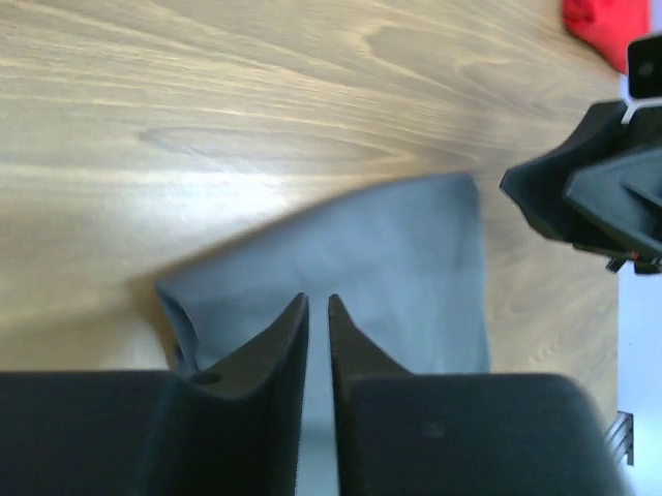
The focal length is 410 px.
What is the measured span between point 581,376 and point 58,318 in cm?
59.6

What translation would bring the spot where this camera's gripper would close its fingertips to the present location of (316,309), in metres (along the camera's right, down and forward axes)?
(-0.003, 0.012, 0.074)

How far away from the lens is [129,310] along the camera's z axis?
169mm

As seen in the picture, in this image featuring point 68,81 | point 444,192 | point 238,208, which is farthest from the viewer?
point 444,192

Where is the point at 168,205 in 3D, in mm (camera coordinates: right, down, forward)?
(-73, -21, 177)

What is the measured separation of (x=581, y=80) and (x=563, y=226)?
13.83 inches

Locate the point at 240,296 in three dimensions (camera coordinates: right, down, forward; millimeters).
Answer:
(-44, 20, 190)

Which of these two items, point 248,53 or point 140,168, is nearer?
point 140,168

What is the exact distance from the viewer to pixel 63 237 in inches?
6.00

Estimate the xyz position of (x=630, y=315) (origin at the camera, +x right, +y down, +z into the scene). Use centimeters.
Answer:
(47.2, 10.0, 63.6)

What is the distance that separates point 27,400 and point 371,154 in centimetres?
24.4

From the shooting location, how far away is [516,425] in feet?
0.102

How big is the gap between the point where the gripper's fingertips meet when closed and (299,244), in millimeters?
71

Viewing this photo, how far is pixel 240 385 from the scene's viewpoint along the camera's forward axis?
0.070 metres

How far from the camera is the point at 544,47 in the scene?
42.5 cm

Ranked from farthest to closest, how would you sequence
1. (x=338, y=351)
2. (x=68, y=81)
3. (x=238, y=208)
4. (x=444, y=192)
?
1. (x=444, y=192)
2. (x=238, y=208)
3. (x=68, y=81)
4. (x=338, y=351)

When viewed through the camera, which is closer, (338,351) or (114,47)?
(338,351)

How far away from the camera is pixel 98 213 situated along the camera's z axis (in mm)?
160

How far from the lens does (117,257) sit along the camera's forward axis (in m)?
0.165

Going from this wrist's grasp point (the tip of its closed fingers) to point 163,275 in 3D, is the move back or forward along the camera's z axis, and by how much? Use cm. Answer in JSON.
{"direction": "forward", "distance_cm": 2.8}

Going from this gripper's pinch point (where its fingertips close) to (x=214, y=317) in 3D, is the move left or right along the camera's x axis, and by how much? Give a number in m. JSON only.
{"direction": "left", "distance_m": 0.047}

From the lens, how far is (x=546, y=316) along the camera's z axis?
45.1 centimetres

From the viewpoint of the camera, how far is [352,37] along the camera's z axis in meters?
0.245

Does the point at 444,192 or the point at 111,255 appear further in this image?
the point at 444,192

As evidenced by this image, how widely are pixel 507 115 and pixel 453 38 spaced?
9.9 centimetres

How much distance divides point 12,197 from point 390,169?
0.203m

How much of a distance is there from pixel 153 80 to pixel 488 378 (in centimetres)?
18.5
